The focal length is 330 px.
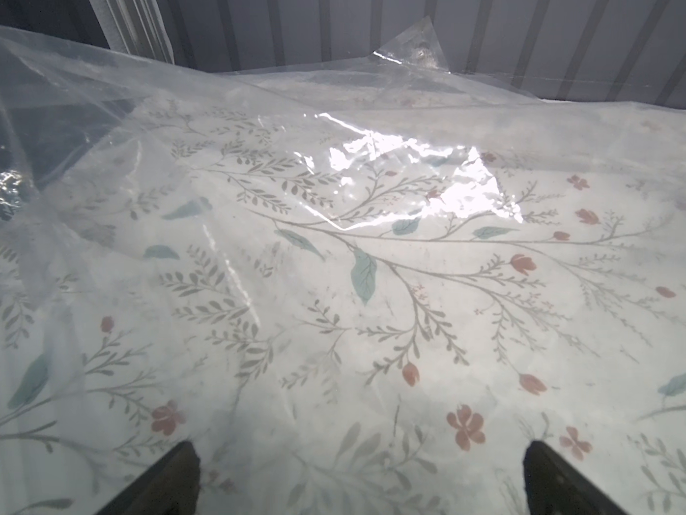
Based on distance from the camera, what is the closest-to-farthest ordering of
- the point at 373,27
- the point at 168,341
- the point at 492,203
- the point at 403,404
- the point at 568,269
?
the point at 403,404 → the point at 168,341 → the point at 568,269 → the point at 492,203 → the point at 373,27

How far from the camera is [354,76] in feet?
1.259

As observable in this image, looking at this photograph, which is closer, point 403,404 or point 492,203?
point 403,404

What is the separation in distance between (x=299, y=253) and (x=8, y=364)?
0.474ft

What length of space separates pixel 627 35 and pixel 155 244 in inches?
18.53

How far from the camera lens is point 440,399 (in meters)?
0.145

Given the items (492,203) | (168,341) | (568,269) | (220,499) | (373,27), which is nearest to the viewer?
(220,499)

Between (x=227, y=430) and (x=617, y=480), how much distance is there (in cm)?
15.8

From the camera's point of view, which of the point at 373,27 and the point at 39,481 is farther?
the point at 373,27

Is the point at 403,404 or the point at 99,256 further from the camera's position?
the point at 99,256

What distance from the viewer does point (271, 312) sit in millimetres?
176

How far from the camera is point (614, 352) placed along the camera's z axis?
0.516 ft

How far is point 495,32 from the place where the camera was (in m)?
0.345

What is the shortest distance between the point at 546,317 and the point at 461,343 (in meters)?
0.052

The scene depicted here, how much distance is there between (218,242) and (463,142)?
0.706 ft

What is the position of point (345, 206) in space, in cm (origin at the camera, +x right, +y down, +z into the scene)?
(0.2, -3.3, 23.3)

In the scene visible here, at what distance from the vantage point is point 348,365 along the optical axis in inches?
6.15

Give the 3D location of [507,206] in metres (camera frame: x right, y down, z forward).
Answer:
(0.118, -0.033, 0.232)

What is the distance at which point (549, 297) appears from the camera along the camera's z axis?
18.0 cm

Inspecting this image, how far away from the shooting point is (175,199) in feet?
0.782

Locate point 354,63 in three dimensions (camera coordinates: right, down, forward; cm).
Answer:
(1.4, -20.7, 38.7)

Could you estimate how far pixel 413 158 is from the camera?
0.891ft

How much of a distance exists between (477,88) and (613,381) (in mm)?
314
